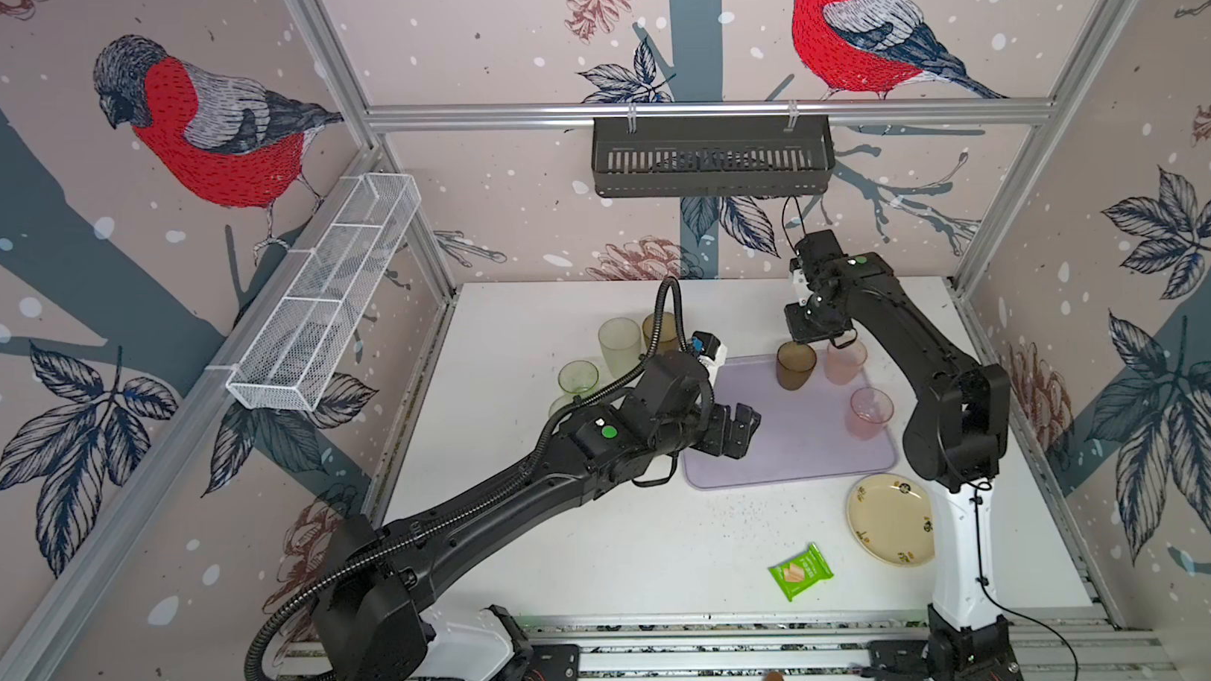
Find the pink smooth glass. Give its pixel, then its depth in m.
(864, 421), 0.922 m
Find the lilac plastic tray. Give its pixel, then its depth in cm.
(807, 437), 99.6 cm
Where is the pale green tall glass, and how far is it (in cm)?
(627, 346), 98.0 cm
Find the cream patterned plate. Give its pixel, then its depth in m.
(890, 516), 0.873 m
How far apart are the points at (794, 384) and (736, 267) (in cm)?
32.6
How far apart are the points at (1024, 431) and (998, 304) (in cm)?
26.5
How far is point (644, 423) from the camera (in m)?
0.571
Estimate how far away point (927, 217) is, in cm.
114.4
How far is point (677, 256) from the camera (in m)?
1.225
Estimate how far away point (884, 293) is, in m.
0.681
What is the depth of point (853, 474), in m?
0.925
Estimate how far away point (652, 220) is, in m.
1.142
